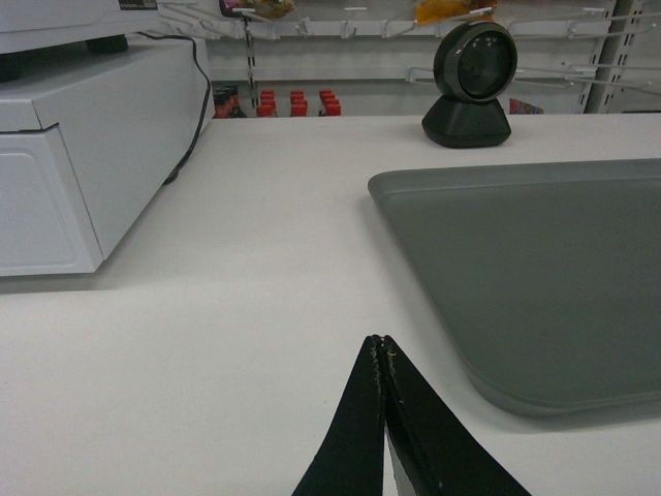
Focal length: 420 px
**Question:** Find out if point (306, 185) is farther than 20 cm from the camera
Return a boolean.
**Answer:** True

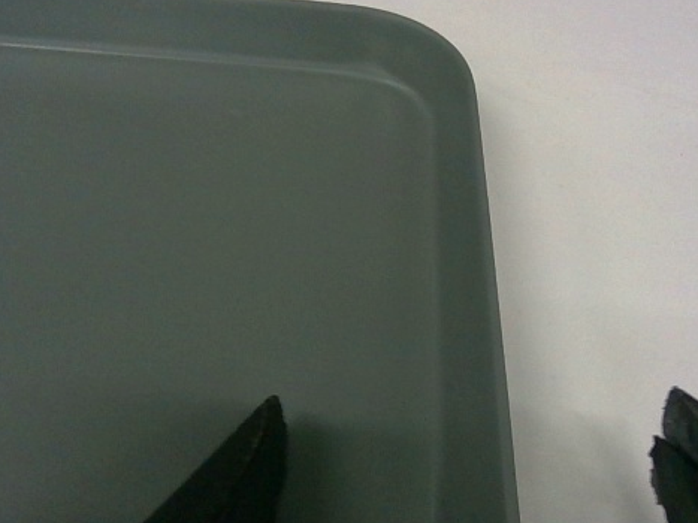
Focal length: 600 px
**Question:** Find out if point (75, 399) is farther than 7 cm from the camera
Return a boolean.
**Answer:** True

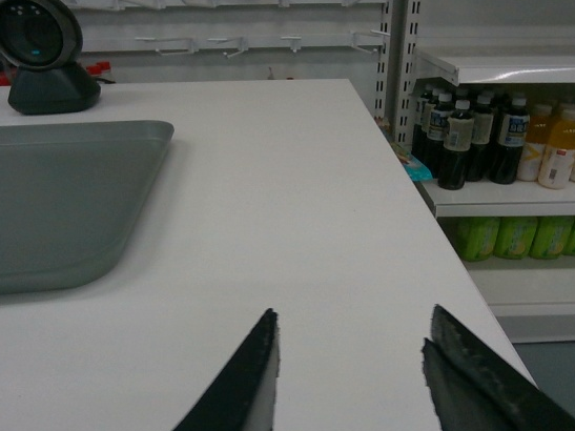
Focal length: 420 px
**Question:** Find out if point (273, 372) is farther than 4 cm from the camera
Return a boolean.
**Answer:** True

